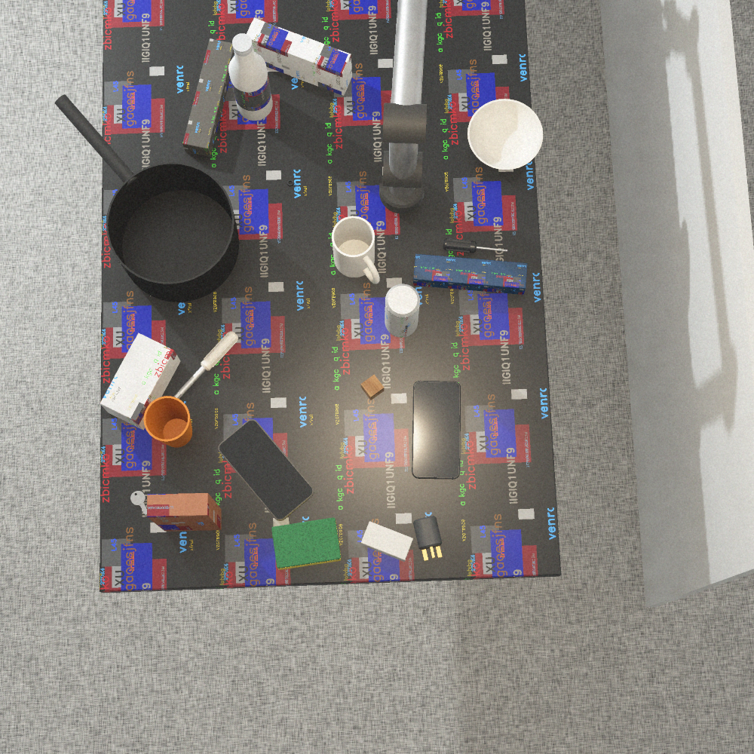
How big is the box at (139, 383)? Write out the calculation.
Physical size: about 13.1 cm
Endpoints: (120, 418), (161, 344)
Size in the image = sqrt((161 - 120)^2 + (418 - 344)^2) = 85 px
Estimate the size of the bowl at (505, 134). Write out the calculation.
Physical size: about 12.1 cm
Endpoints: (479, 108), (531, 160)
Size in the image = sqrt((531 - 479)^2 + (160 - 108)^2) = 74 px
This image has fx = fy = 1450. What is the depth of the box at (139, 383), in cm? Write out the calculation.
Distance from the camera = focal length * physical size / size in the image = 1450 * 13.1 / 85 = 223.5 cm
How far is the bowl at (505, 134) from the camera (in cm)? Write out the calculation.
Distance from the camera = focal length * physical size / size in the image = 1450 * 12.1 / 74 = 237.1 cm
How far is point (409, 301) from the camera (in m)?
2.213
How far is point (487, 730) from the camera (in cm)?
296.5
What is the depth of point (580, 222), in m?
3.204
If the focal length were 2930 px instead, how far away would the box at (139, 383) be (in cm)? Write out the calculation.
Distance from the camera = focal length * physical size / size in the image = 2930 * 13.1 / 85 = 451.6 cm
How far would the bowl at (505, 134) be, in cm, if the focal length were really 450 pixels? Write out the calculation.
Distance from the camera = focal length * physical size / size in the image = 450 * 12.1 / 74 = 73.6 cm
